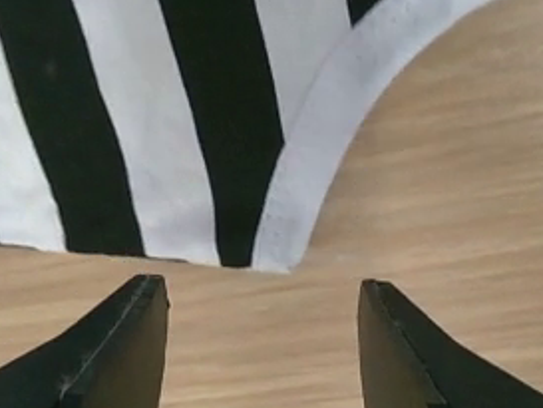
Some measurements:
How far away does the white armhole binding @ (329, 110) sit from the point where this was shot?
17.0 cm.
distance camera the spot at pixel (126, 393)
10.7 cm.
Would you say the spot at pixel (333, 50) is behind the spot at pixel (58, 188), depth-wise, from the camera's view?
No.
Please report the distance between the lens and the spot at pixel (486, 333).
19.6 cm.
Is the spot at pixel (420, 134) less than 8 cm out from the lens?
No.
